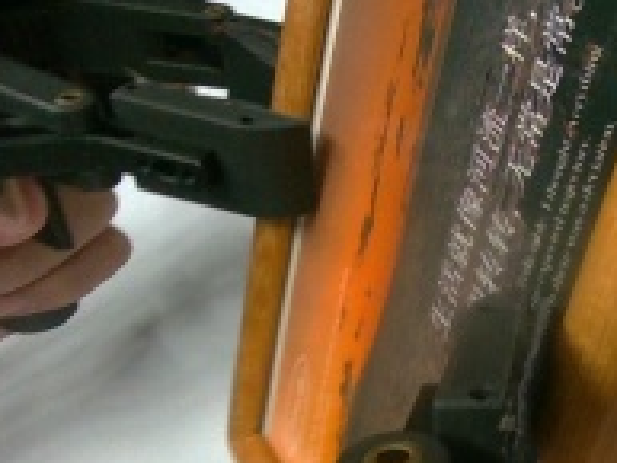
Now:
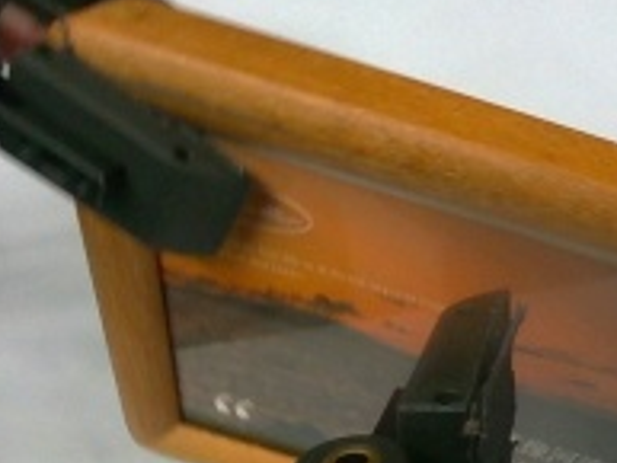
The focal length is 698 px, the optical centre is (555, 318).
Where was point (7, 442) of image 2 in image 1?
out of view
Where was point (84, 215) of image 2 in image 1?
moved
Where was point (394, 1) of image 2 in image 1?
out of view
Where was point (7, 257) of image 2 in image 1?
[159, 377]
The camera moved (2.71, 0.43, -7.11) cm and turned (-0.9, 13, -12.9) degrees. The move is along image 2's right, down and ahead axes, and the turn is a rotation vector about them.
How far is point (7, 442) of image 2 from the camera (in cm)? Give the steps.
In image 1: out of view, so can't triangulate
Depth: about 23.8 cm
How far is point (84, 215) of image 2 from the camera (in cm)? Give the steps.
In image 1: it moved, so can't triangulate
Depth: about 14.0 cm
